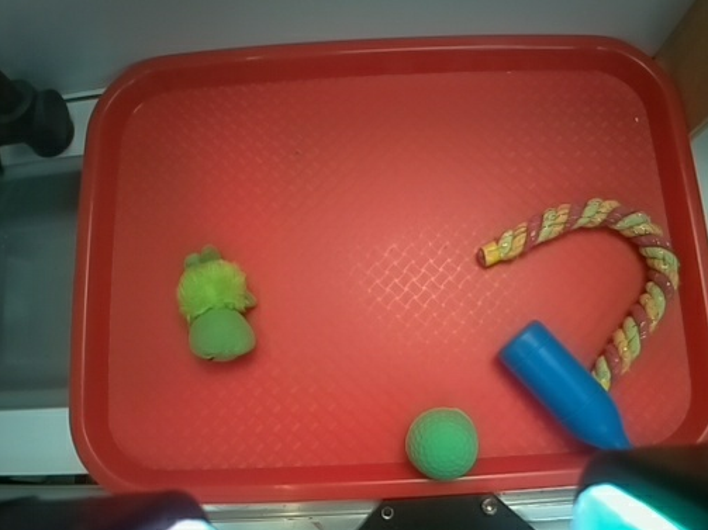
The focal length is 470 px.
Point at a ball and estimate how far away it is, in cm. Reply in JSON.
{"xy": [442, 443], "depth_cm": 25.3}
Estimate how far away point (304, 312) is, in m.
0.299
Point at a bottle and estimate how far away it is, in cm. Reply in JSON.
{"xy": [559, 384], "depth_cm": 26.1}
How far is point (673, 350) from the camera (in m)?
0.294
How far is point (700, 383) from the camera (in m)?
0.288
